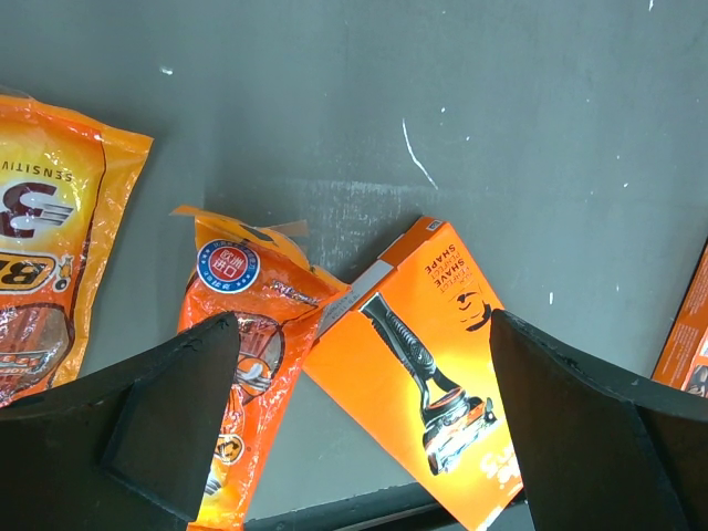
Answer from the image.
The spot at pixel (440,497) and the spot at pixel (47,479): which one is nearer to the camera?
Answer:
spot at pixel (47,479)
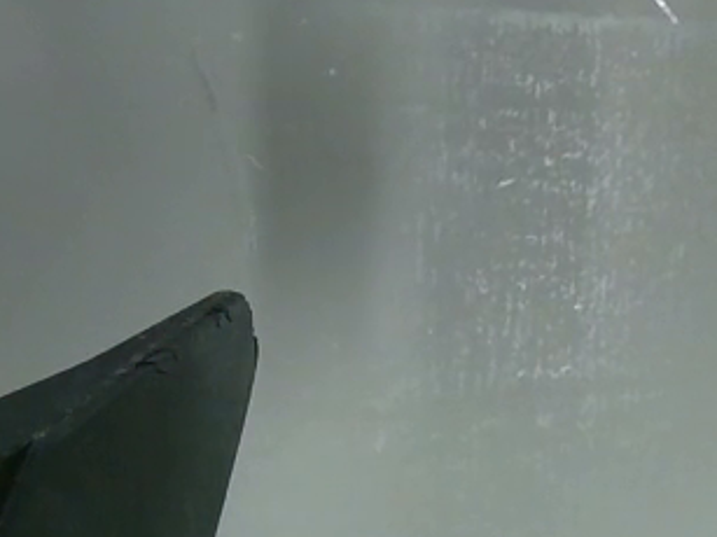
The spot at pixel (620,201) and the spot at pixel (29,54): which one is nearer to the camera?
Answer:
spot at pixel (29,54)
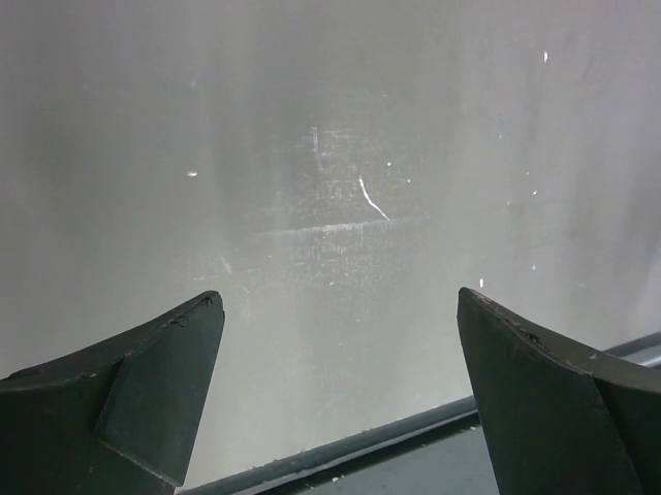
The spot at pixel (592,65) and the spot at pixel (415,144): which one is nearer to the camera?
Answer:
spot at pixel (415,144)
